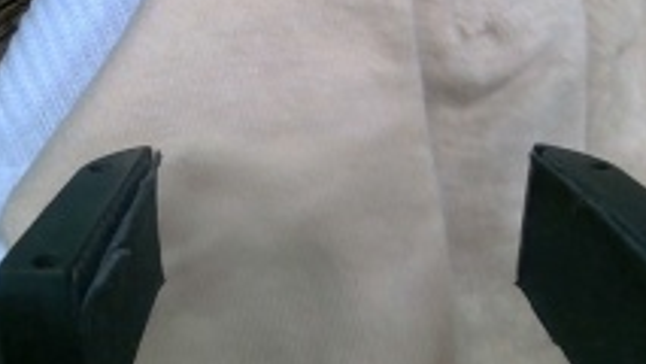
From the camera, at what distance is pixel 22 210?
0.112 m

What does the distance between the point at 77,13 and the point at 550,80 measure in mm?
95

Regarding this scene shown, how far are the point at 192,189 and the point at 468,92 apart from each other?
5.8 cm

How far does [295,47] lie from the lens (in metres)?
0.116

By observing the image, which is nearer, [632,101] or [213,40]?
[213,40]

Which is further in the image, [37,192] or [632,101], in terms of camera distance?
[632,101]

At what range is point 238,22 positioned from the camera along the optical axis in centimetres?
11.5

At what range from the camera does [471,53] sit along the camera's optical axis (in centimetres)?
13.1

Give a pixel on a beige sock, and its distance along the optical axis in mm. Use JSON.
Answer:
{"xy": [304, 92], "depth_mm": 117}

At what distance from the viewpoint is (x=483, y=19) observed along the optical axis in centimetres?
13.1

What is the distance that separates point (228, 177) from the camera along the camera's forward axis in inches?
4.64

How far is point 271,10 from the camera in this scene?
115 millimetres

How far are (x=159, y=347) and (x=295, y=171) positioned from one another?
41mm

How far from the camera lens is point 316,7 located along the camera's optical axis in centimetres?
11.5

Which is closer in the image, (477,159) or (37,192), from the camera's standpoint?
(37,192)

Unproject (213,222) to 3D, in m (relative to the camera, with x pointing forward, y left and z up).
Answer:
(0.119, 0.020, -0.007)

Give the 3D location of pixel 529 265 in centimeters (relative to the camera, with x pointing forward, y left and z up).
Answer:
(10.1, -3.0, -1.2)

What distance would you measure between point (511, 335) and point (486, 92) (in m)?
0.053
